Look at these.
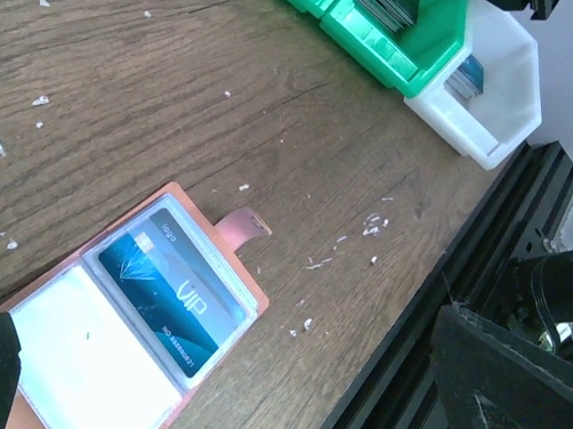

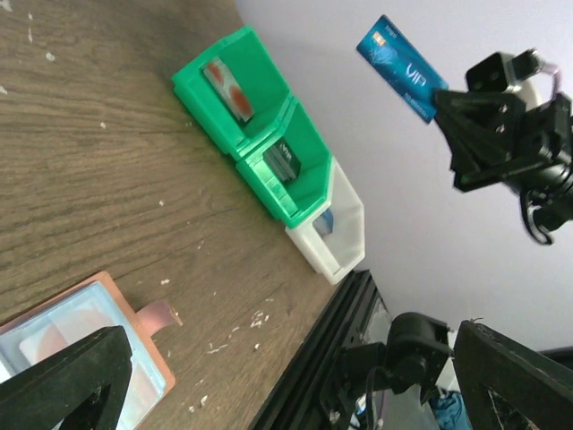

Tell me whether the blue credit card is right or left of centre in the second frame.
right

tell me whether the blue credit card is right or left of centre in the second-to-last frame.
left

